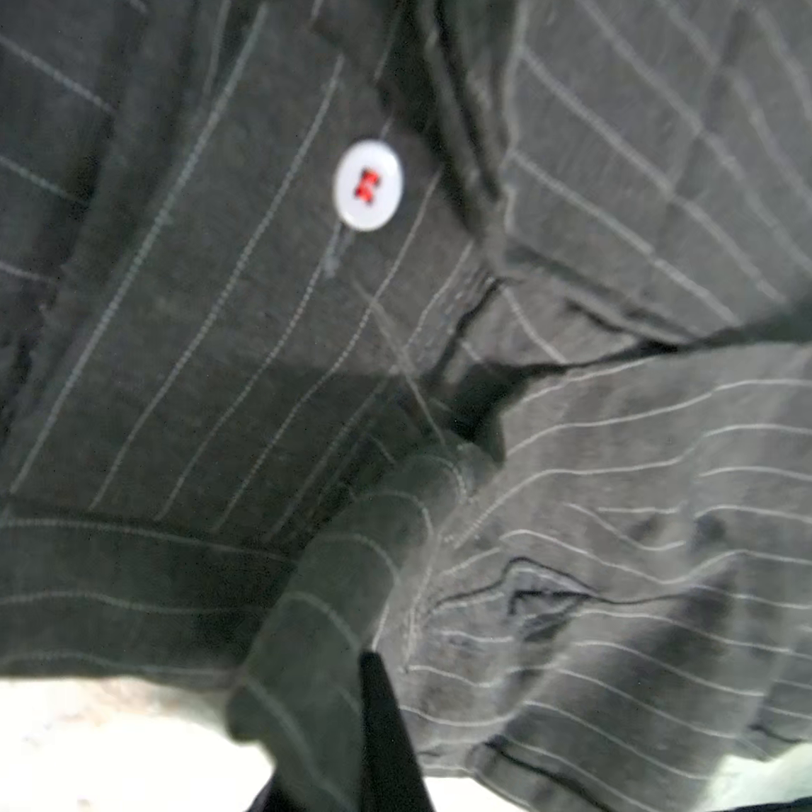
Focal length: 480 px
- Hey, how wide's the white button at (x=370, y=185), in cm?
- 1.3 centimeters.
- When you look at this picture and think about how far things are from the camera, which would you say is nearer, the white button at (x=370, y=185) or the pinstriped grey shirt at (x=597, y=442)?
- The white button.
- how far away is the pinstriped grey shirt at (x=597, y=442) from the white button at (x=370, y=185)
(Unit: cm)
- 8.5 centimeters.
